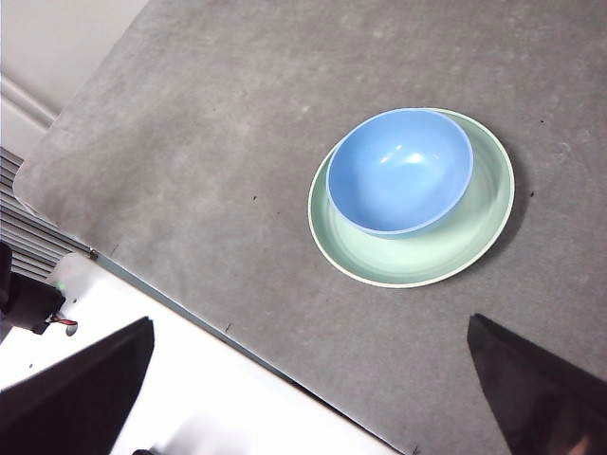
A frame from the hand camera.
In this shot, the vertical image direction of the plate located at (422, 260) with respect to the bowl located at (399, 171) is down.
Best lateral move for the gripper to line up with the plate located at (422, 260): right.
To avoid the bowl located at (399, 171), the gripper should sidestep left.
